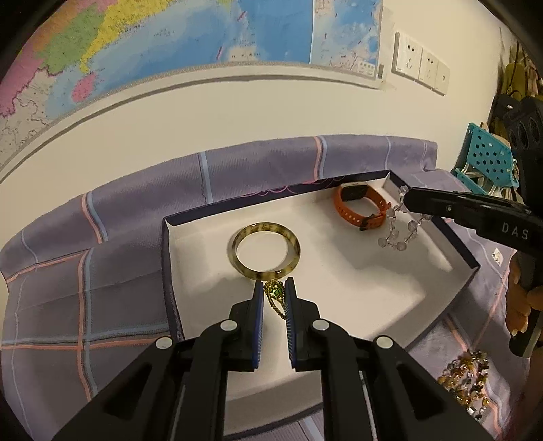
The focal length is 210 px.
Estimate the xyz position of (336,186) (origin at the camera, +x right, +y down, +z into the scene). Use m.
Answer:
(0.078, -0.059, 0.238)

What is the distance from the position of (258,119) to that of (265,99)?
0.029 meters

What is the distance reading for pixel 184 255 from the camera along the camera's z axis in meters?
0.185

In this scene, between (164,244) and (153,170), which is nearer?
(164,244)

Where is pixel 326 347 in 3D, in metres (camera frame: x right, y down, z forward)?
(0.020, 0.042, 0.067)

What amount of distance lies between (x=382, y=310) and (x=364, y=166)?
27.1cm

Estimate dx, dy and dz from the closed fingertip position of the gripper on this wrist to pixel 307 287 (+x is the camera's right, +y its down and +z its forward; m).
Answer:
(0.030, 0.010, 0.040)

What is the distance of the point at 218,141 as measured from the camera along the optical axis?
243 mm

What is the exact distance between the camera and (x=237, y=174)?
10.20 inches

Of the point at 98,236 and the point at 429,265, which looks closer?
the point at 429,265

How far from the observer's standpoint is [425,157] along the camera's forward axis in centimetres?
40.0

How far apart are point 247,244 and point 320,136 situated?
0.208m

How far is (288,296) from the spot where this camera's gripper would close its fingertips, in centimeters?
2.9

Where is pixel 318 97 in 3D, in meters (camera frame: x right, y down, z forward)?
(0.066, -0.197, 0.246)

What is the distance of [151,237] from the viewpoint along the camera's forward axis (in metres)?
0.199

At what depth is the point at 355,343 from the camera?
7.2 cm

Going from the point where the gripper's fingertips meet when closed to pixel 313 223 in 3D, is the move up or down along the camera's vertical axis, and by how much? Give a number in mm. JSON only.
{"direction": "up", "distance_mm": 47}

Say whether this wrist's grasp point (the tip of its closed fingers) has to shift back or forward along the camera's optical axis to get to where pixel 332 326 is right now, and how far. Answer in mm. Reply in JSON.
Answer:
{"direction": "back", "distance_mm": 54}

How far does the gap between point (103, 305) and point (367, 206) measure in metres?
0.315

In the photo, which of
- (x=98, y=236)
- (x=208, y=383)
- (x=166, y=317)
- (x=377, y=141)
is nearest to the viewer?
(x=208, y=383)

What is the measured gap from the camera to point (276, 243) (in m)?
0.198

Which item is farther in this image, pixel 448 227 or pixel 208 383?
pixel 448 227

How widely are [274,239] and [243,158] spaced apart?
0.122 meters

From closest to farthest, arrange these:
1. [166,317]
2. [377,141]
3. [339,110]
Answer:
[166,317] < [339,110] < [377,141]

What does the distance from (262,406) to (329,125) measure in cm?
35.3

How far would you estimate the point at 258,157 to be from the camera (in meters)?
0.260

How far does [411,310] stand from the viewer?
152 mm
